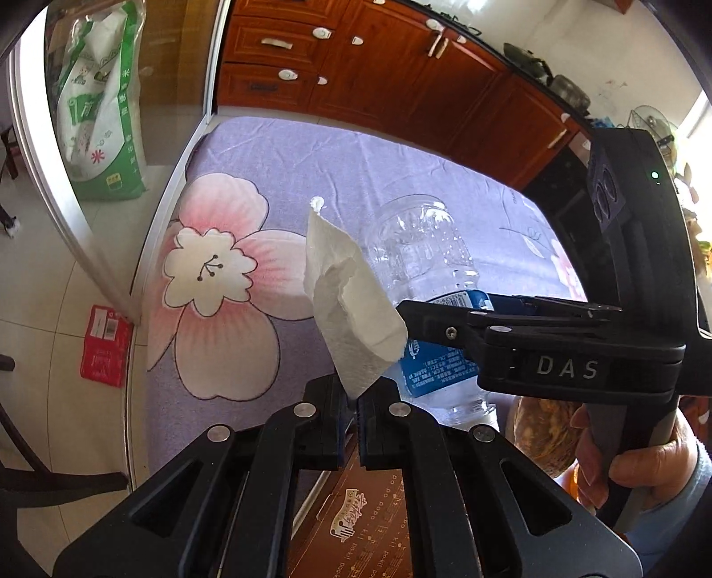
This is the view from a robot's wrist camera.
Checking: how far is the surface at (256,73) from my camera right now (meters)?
0.823
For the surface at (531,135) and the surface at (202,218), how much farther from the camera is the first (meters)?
0.652
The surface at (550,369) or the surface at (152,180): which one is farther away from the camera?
surface at (152,180)
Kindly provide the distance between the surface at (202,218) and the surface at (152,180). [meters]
0.860
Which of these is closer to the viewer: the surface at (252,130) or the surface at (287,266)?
surface at (287,266)
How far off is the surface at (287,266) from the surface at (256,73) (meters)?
1.134
